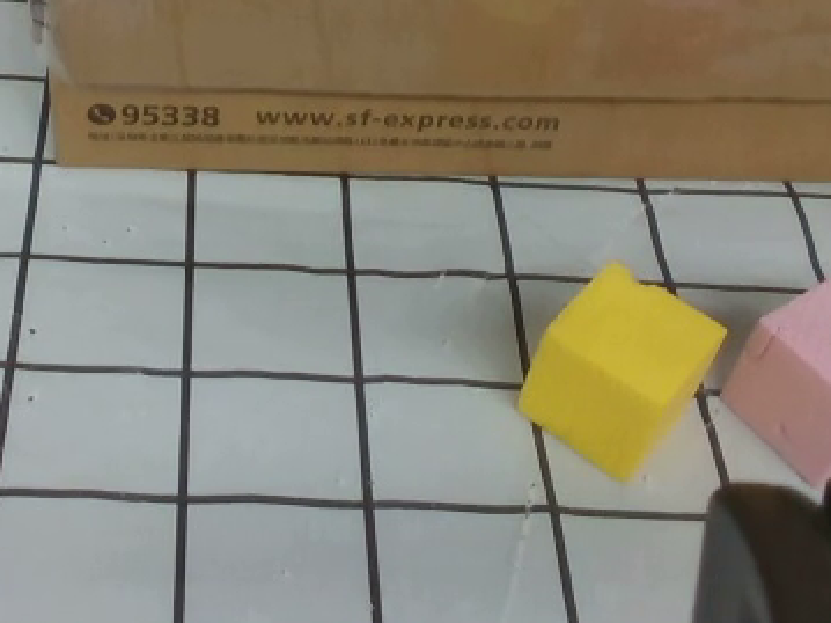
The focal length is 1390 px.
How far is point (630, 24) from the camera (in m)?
0.409
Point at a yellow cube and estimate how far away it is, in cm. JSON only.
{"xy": [626, 353], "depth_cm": 36.8}
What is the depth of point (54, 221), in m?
0.436
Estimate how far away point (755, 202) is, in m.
0.466
